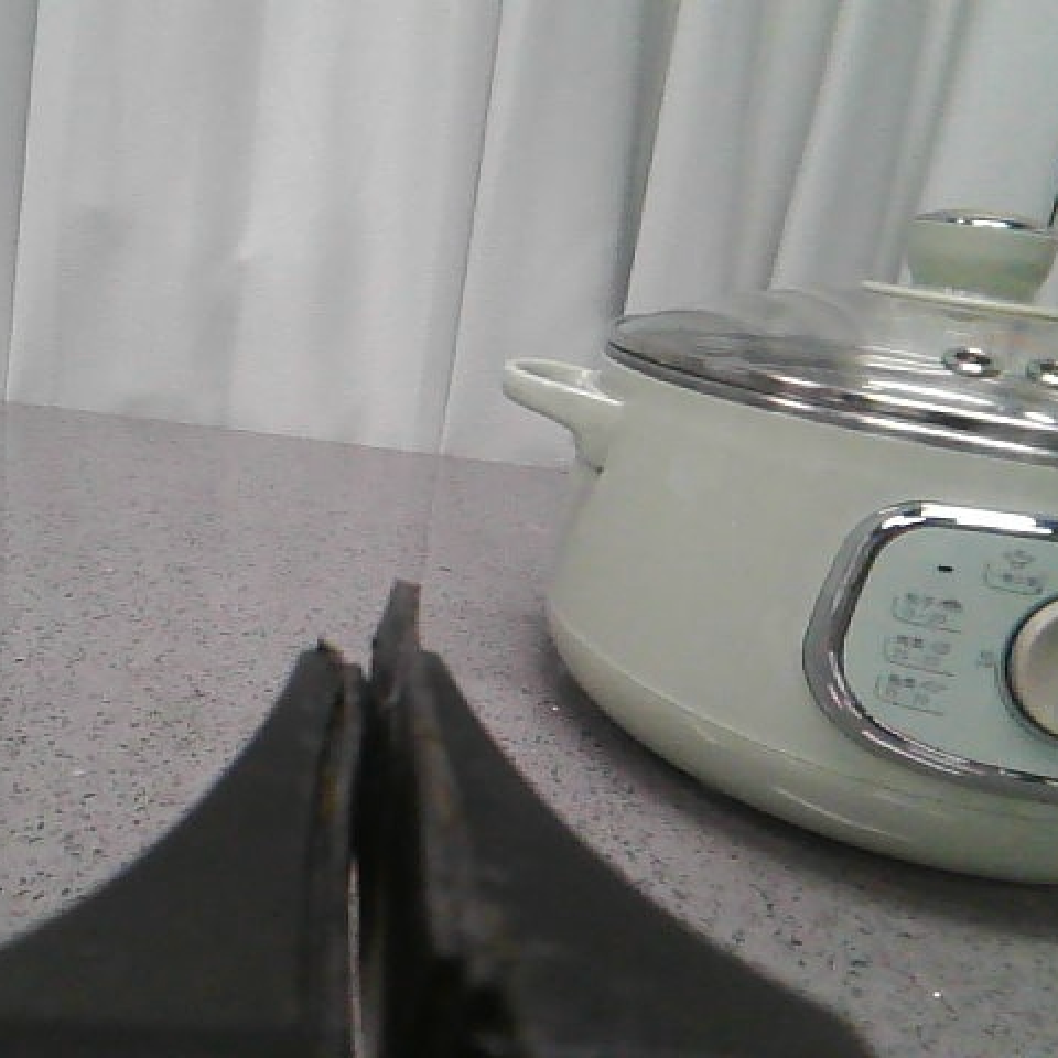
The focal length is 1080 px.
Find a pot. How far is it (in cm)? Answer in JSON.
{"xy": [816, 583], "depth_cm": 30.2}
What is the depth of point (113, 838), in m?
0.293
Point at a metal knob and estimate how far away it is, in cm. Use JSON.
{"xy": [1048, 649], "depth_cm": 27.6}
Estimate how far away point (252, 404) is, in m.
0.793
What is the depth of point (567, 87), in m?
0.727
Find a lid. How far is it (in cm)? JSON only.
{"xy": [935, 364], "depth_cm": 31.0}
